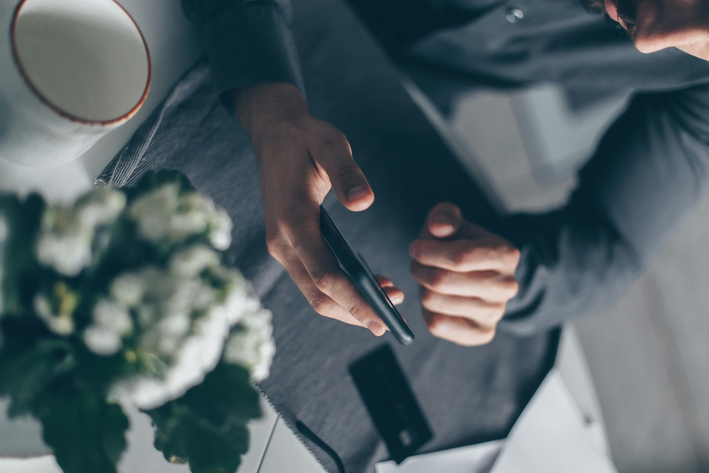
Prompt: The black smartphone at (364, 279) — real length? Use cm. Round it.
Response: ~13cm.

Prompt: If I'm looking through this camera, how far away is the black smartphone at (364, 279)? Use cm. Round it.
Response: ~35cm.

